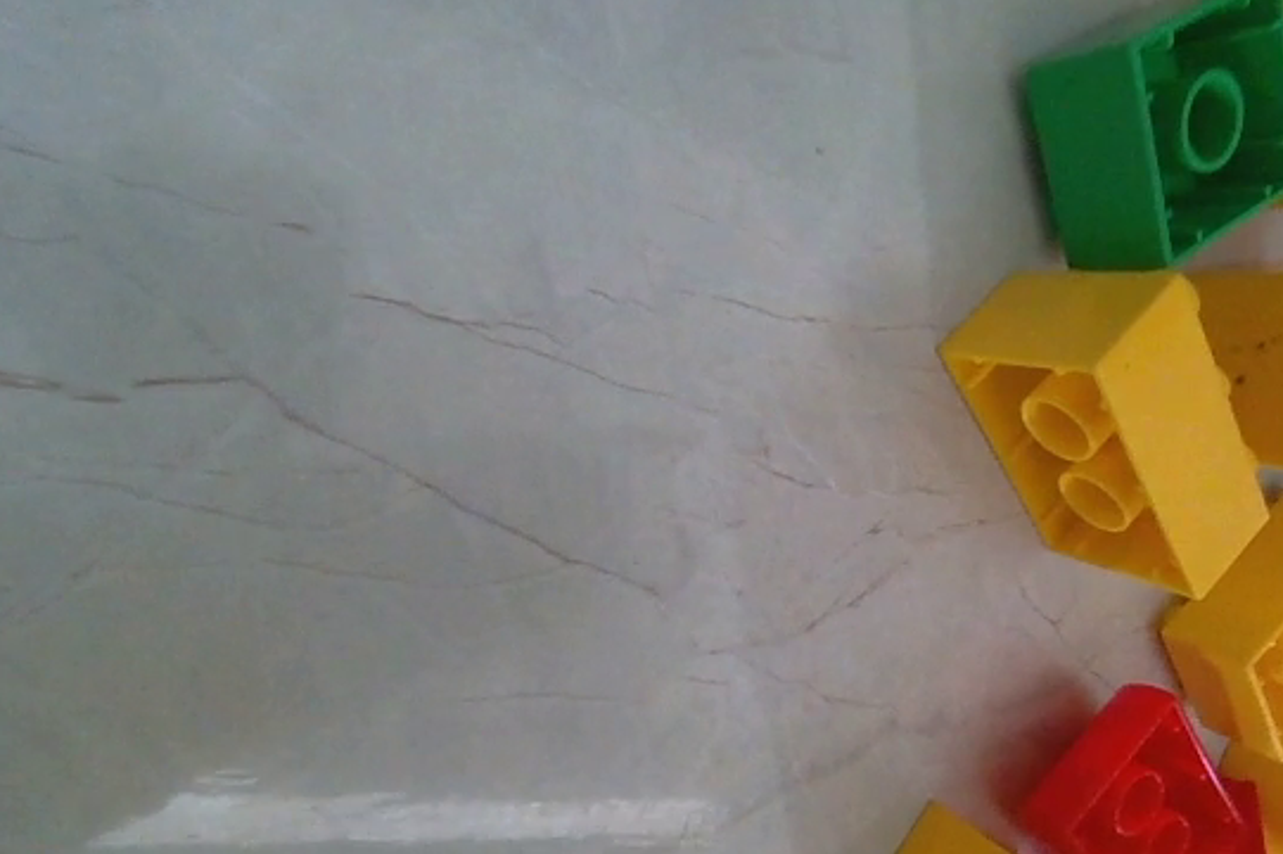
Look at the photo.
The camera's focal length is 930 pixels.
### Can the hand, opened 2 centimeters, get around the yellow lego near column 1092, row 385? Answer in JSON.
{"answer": false}

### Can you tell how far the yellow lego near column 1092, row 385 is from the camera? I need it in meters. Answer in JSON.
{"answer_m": 0.132}

